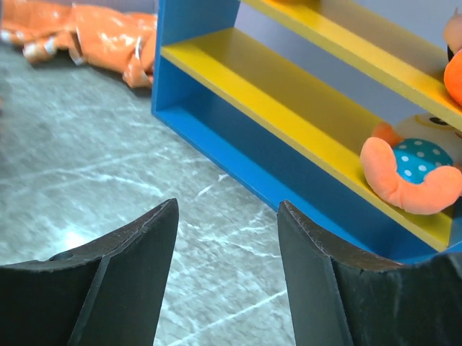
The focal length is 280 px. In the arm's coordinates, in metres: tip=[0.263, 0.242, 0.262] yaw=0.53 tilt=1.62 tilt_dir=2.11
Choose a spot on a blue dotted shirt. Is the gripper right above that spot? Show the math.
Blue dotted shirt: at (417, 155)
Where the gripper would land: (179, 328)
Gap right in the image ≈ 0.238 m
Gap up in the image ≈ 0.153 m
Image right, in the arm's axes = (cos(yaw), sin(yaw)) = (cos(0.53), sin(0.53)) = (0.863, 0.506)
Image up, in the arm's axes = (-sin(yaw), cos(yaw)) = (-0.506, 0.863)
Move = gap right * image right + gap up * image up = 0.238 * (0.863, 0.506) + 0.153 * (-0.506, 0.863) = (0.128, 0.252) m
Goal = tip + move = (0.263, 0.242) + (0.128, 0.252) = (0.391, 0.494) m
Length of the move = sqrt(0.128^2 + 0.252^2) = 0.283 m
Lined up (within 0.02 m)? 0.283 >= 0.02, so no
